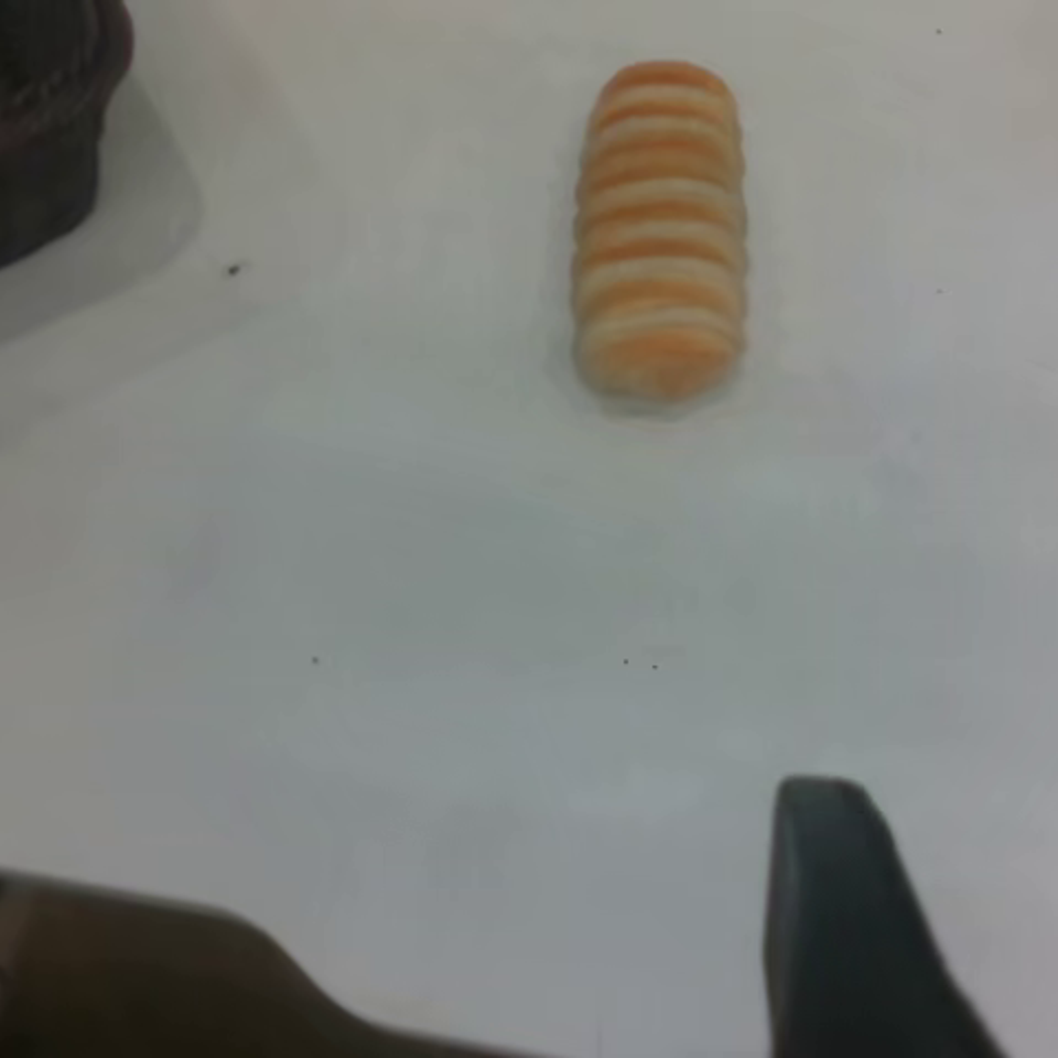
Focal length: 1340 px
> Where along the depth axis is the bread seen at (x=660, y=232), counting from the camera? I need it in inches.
Roughly 18.8 in from the viewpoint.
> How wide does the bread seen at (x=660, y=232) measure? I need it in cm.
Somewhere near 6.3 cm.
